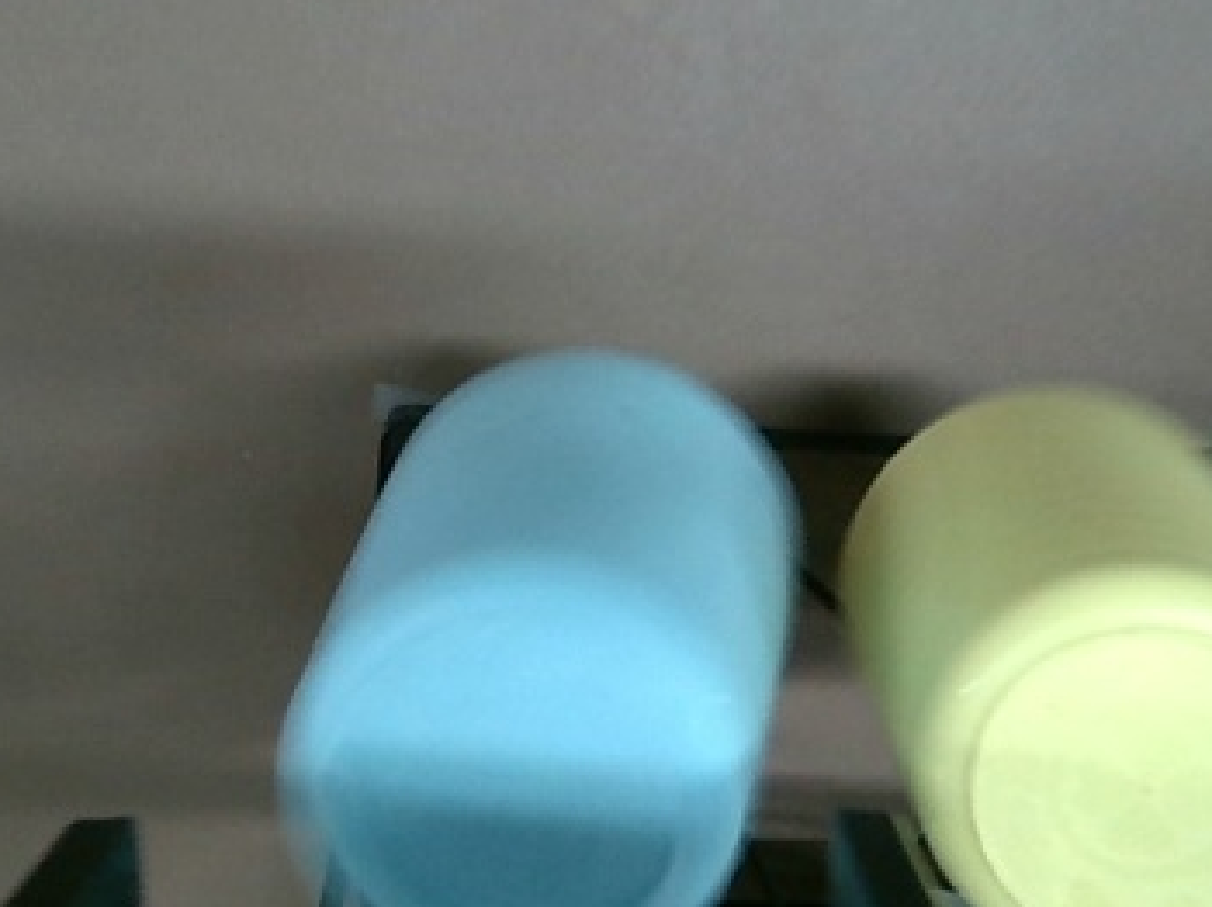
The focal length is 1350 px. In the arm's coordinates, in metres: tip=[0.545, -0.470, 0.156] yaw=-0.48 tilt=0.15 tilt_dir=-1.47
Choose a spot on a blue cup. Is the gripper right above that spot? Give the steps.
Blue cup: pixel (545, 662)
Where the gripper would land: (491, 854)
Error right in the image: about 0.007 m
Error up in the image: about 0.025 m
Image right, in the arm's axes = (cos(yaw), sin(yaw)) = (cos(-0.48), sin(-0.48)) = (0.887, -0.462)
Image up, in the arm's axes = (-sin(yaw), cos(yaw)) = (0.462, 0.887)
Move = error right * image right + error up * image up = 0.007 * (0.887, -0.462) + 0.025 * (0.462, 0.887) = (0.018, 0.019) m
New position = tip + move = (0.545, -0.470) + (0.018, 0.019) = (0.563, -0.451) m
Distance to move = sqrt(0.018^2 + 0.019^2) = 0.026 m
Lined up (within 0.02 m)? 0.026 >= 0.02, so no
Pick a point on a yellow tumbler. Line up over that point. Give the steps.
Yellow tumbler: pixel (1113, 687)
Where the gripper would land: (491, 854)
Error right in the image: about 0.078 m
Error up in the image: about 0.017 m
Image right, in the arm's axes = (cos(yaw), sin(yaw)) = (cos(-0.48), sin(-0.48)) = (0.887, -0.462)
Image up, in the arm's axes = (-sin(yaw), cos(yaw)) = (0.462, 0.887)
Move = error right * image right + error up * image up = 0.078 * (0.887, -0.462) + 0.017 * (0.462, 0.887) = (0.077, -0.021) m
New position = tip + move = (0.545, -0.470) + (0.077, -0.021) = (0.622, -0.491) m
Distance to move = sqrt(0.077^2 + (-0.021)^2) = 0.080 m
Lined up already (within 0.02 m)? 0.080 >= 0.02, so no
